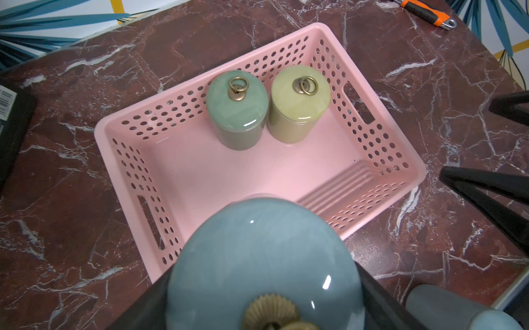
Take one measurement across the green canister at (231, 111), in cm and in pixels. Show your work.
True size ≈ 7.6 cm
Edges: (211, 120), (268, 98)
Apparent size = sqrt((268 - 211)^2 + (120 - 98)^2) = 61 px
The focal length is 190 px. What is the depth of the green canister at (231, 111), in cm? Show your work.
Distance from the camera = focal length * true size / apparent size = 190 * 7.6 / 61 = 23.7 cm
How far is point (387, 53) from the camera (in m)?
0.381
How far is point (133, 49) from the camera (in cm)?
33.8
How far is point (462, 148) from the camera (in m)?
0.345
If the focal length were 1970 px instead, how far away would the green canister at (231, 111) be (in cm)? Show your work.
Distance from the camera = focal length * true size / apparent size = 1970 * 7.6 / 61 = 245.4 cm
